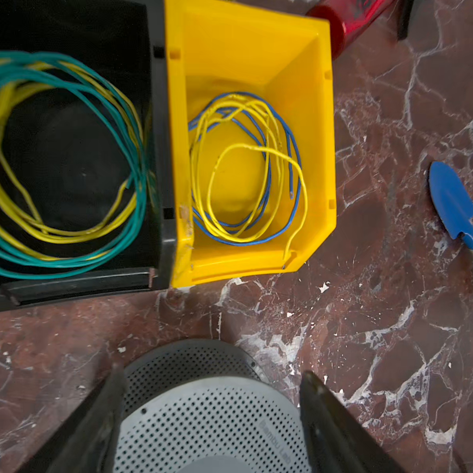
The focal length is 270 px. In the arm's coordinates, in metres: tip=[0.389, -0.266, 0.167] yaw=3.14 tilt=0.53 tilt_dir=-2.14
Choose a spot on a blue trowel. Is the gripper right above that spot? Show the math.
Blue trowel: pixel (455, 205)
Going straight down, the gripper lands at: (156, 291)
Offset right in the picture ~ 0.381 m
Offset up in the picture ~ 0.081 m
Picture right, in the arm's axes = (cos(yaw), sin(yaw)) = (cos(3.14), sin(3.14)) = (-1.000, 0.002)
Picture up, in the arm's axes = (-sin(yaw), cos(yaw)) = (-0.002, -1.000)
Move = offset right * picture right + offset up * picture up = 0.381 * (-1.000, 0.002) + 0.081 * (-0.002, -1.000) = (-0.381, -0.080) m
Target = tip + move = (0.389, -0.266) + (-0.381, -0.080) = (0.008, -0.346) m
Distance to move = sqrt((-0.381)**2 + (-0.080)**2) = 0.389 m
Lined up (within 0.02 m)? 0.389 >= 0.02, so no
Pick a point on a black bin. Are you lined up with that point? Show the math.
Black bin: pixel (39, 287)
Going straight down, the gripper lands at: (156, 291)
Offset right in the picture ~ -0.082 m
Offset up in the picture ~ 0.017 m
Picture right, in the arm's axes = (cos(yaw), sin(yaw)) = (cos(3.14), sin(3.14)) = (-1.000, 0.002)
Picture up, in the arm's axes = (-sin(yaw), cos(yaw)) = (-0.002, -1.000)
Move = offset right * picture right + offset up * picture up = -0.082 * (-1.000, 0.002) + 0.017 * (-0.002, -1.000) = (0.082, -0.017) m
Target = tip + move = (0.389, -0.266) + (0.082, -0.017) = (0.471, -0.283) m
Distance to move = sqrt(0.082**2 + (-0.017)**2) = 0.084 m
Lined up (within 0.02 m)? 0.084 >= 0.02, so no
